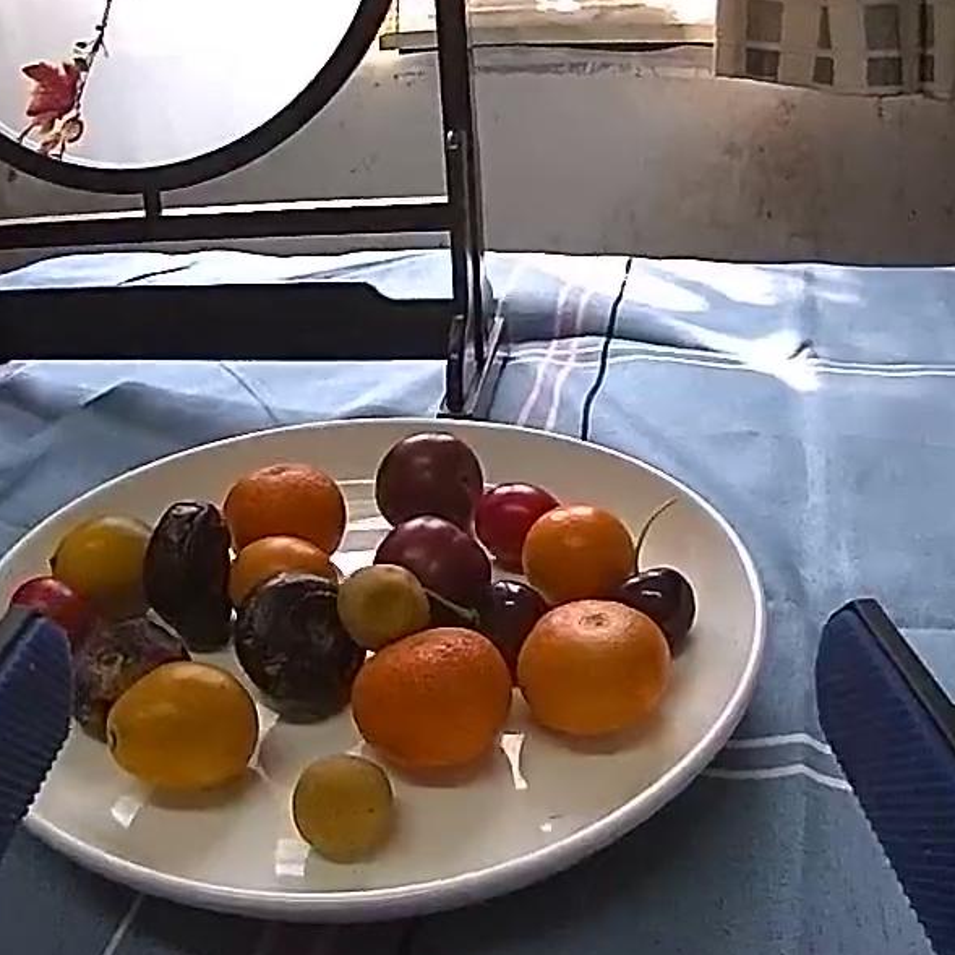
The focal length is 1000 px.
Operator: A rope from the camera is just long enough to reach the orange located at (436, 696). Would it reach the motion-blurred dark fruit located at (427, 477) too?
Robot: No.
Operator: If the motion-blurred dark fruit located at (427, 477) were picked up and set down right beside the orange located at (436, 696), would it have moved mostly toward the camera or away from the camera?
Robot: Toward the camera.
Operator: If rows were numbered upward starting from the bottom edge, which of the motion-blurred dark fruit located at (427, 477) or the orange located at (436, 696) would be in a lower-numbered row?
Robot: The orange.
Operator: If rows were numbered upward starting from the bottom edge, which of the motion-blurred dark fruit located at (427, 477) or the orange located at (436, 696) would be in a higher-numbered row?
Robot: The motion-blurred dark fruit.
